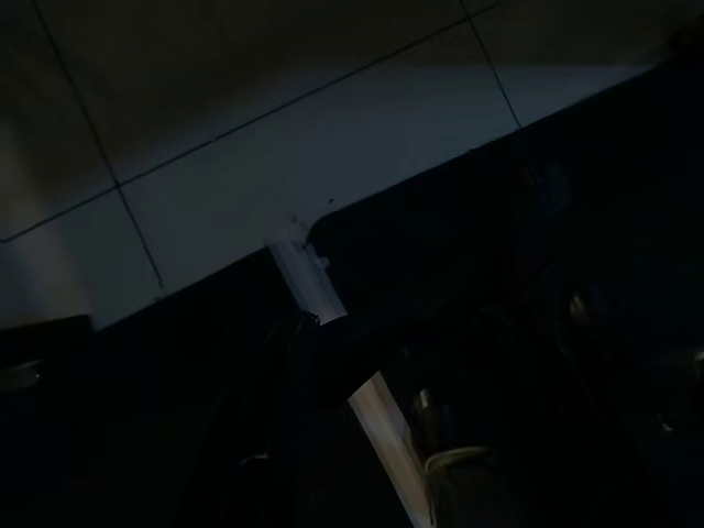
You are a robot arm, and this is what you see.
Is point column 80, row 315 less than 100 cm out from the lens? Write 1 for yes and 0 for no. 1
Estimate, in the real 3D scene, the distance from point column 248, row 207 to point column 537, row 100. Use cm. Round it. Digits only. 47
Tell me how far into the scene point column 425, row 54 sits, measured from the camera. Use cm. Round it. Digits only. 68
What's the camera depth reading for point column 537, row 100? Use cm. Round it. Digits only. 67
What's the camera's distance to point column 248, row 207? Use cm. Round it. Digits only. 68
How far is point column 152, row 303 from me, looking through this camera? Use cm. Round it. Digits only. 69
